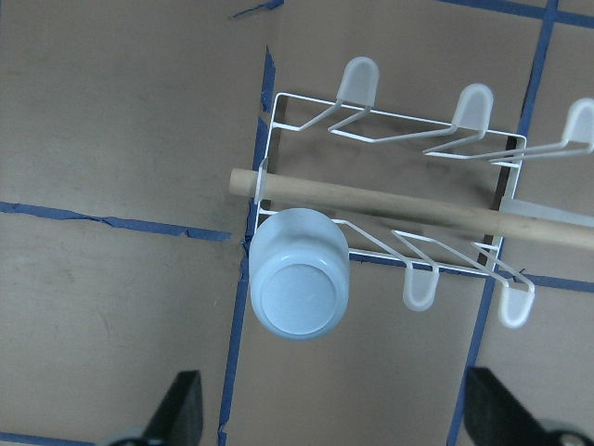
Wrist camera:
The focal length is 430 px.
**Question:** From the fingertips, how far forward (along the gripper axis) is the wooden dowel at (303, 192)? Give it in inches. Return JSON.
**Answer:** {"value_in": 2.6}

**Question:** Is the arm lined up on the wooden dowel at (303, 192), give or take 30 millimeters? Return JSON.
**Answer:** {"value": false}

